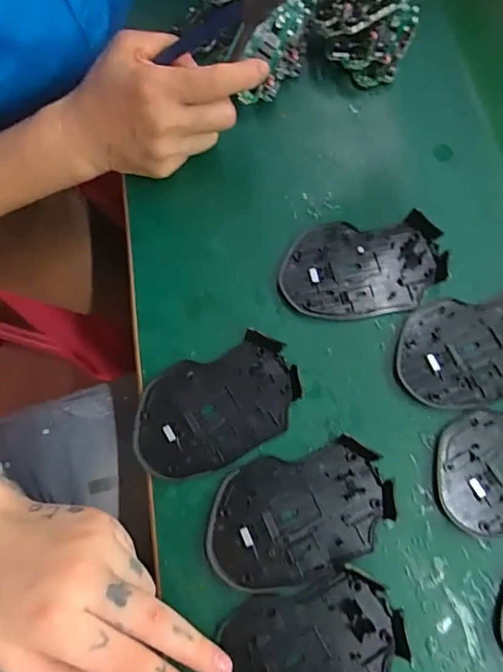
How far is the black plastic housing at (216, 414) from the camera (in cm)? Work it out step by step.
Opposite edges: (134, 450), (297, 368)
Real size ≈ 12.1 cm
Size in the image = √((297 - 134)² + (450 - 368)²) = 182 px
Focal length ≈ 450 px
Distance = focal length · real size / size in the image = 450 · 12.1 / 182 = 29.9 cm
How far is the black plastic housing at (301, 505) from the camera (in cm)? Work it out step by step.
Opposite edges: (205, 540), (393, 492)
Real size ≈ 12.0 cm
Size in the image = √((393 - 205)² + (540 - 492)²) = 194 px
Distance = focal length · real size / size in the image = 450 · 12.0 / 194 = 27.8 cm
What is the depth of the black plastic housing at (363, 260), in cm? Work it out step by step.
Opposite edges: (278, 281), (448, 254)
Real size ≈ 12.5 cm
Size in the image = √((448 - 278)² + (281 - 254)²) = 172 px
Distance = focal length · real size / size in the image = 450 · 12.5 / 172 = 32.7 cm
